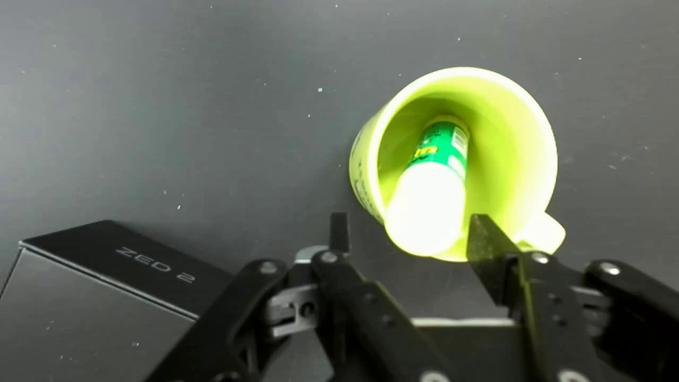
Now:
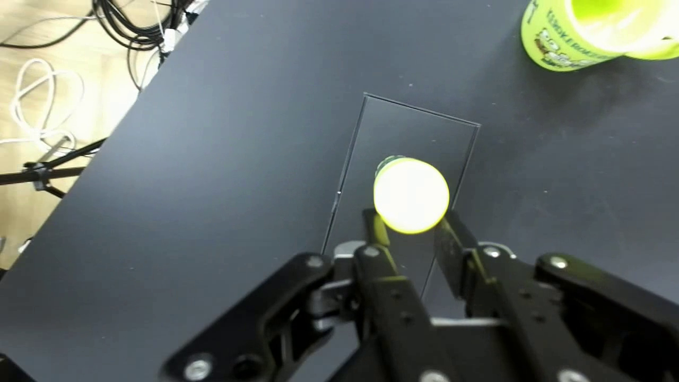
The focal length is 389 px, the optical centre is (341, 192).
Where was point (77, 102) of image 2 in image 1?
out of view
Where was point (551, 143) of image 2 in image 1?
hidden
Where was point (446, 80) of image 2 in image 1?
[233, 210]
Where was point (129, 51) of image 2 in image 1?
out of view
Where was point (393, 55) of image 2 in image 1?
[155, 158]
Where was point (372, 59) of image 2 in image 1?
[120, 156]
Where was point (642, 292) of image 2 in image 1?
on the gripper
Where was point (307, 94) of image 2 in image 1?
[1, 191]
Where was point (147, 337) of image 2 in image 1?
out of view
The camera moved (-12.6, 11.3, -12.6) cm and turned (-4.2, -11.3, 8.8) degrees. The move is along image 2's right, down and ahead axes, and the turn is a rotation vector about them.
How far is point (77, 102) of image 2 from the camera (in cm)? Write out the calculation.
Match in image 1: out of view, so can't triangulate
Depth ≈ 124.9 cm
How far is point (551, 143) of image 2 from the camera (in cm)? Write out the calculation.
Match in image 1: hidden, so can't triangulate
Depth ≈ 39.6 cm
